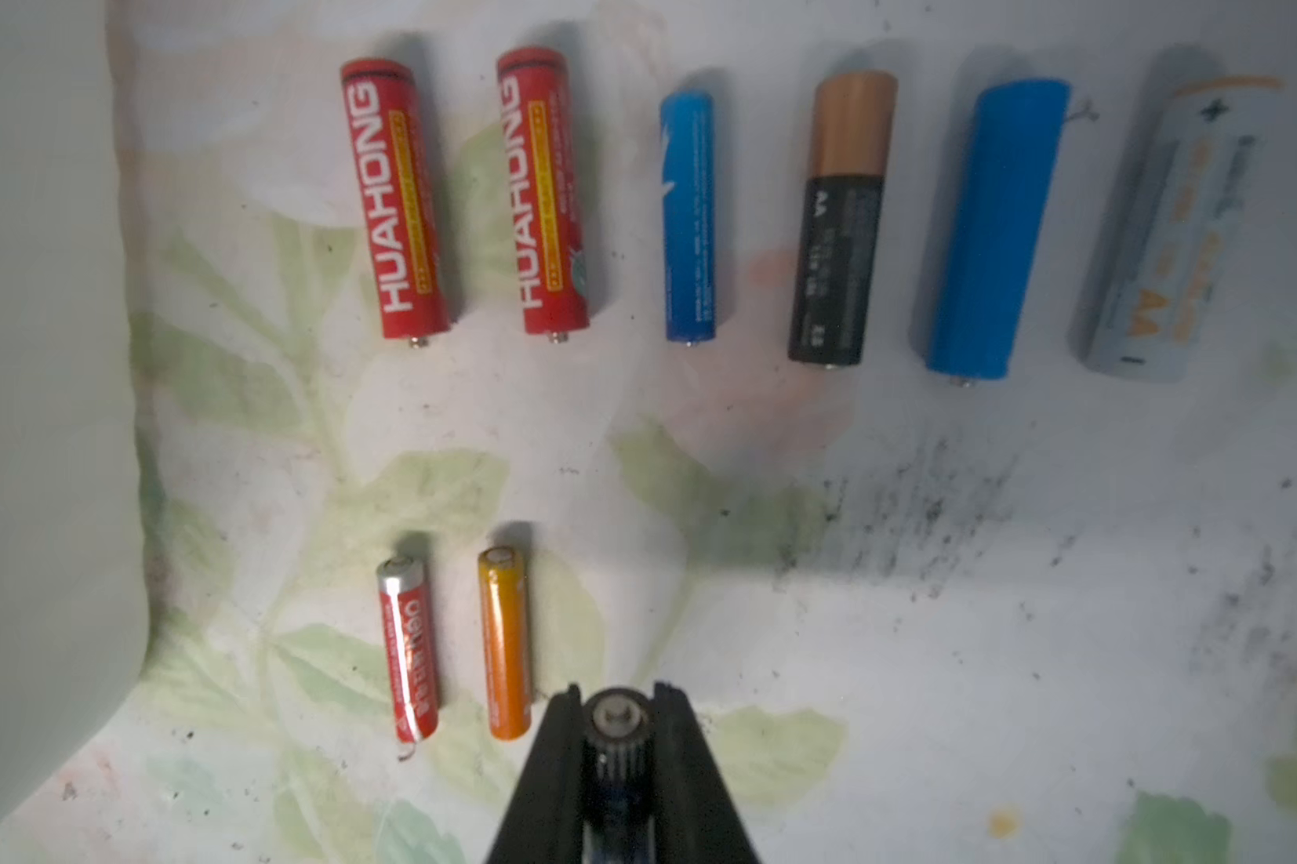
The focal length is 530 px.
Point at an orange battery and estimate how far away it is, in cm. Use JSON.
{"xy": [501, 564], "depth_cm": 11.8}
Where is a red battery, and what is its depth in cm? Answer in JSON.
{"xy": [376, 81], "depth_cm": 9.6}
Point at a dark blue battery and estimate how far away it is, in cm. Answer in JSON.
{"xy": [1019, 110], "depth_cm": 9.2}
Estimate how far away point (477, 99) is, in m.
0.107
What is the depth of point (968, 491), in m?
0.117
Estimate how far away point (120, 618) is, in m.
0.121
